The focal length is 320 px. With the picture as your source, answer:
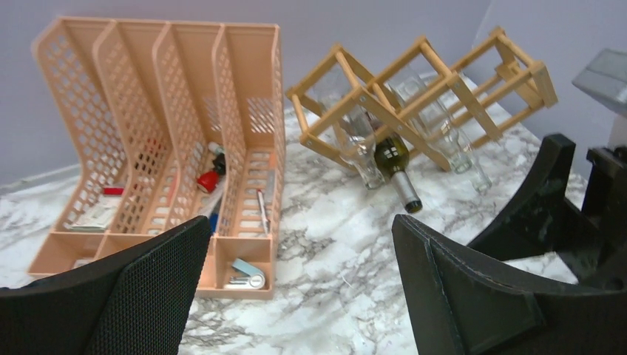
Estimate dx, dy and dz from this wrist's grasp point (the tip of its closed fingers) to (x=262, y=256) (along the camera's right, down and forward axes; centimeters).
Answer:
(-8.0, 10.1, 36.5)

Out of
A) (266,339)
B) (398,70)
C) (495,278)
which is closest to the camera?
(495,278)

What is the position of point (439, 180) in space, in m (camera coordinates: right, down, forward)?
(0.253, -0.001, 0.657)

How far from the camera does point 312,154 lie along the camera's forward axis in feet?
2.257

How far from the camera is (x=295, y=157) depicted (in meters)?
0.683

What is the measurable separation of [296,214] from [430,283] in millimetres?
500

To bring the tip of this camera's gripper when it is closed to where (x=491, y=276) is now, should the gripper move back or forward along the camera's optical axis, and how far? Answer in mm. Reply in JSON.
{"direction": "back", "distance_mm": 72}

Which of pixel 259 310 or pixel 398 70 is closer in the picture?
pixel 259 310

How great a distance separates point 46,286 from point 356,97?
1.367ft

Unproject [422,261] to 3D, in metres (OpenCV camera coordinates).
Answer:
(0.037, 0.028, 0.112)

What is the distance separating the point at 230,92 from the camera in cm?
52.3

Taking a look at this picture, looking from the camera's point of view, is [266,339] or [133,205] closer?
[266,339]

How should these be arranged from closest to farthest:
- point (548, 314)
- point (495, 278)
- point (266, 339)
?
point (548, 314) < point (495, 278) < point (266, 339)

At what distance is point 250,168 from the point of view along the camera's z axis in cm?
65.4

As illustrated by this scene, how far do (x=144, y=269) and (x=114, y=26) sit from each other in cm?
51.6

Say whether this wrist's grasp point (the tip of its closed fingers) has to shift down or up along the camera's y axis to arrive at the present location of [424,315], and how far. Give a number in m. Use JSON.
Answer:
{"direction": "down", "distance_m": 0.027}

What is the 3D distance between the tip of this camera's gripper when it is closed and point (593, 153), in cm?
20.0

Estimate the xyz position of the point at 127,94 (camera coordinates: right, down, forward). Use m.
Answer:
(-0.302, -0.140, 0.508)

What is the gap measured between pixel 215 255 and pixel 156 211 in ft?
0.653

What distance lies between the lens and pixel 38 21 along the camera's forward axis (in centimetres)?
46.7

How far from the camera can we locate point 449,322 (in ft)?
0.300

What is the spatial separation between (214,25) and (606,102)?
47.3 centimetres

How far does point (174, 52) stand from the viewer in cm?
48.9

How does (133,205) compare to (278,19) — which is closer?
(133,205)

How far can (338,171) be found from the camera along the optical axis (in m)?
0.662

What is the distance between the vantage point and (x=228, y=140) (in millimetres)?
524

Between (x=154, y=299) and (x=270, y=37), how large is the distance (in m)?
0.466
